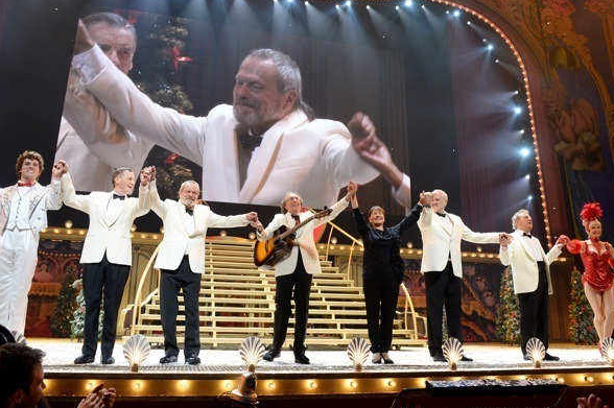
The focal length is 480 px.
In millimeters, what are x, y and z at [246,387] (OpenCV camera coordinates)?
(-399, 1219, 3202)

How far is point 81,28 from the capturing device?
958 cm

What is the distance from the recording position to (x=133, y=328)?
627cm

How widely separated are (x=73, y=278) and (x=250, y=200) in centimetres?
349

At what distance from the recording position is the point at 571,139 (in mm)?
11539

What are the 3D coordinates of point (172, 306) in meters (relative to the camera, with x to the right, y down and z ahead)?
(-1.23, 0.94, 4.40)

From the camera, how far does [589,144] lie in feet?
37.9

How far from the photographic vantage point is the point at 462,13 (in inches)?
483

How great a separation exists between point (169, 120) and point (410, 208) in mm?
5487

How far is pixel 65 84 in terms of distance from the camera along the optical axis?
9.25 meters

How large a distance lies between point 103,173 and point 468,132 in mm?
8229

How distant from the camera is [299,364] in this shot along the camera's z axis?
14.6 ft

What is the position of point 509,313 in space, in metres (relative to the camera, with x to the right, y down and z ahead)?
(4.23, 2.29, 10.19)

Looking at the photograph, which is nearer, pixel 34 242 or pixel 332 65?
pixel 34 242

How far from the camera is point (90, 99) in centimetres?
929

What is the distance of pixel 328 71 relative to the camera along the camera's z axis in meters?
11.0

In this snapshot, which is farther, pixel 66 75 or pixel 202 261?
pixel 66 75

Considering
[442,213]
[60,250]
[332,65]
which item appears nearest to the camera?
[442,213]

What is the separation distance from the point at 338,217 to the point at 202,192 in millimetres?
2973

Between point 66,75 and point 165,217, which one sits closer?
point 165,217

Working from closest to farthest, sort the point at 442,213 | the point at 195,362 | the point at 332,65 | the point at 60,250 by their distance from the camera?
the point at 195,362
the point at 442,213
the point at 60,250
the point at 332,65

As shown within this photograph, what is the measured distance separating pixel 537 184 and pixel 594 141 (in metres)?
1.74

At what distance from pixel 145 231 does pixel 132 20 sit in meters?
4.42
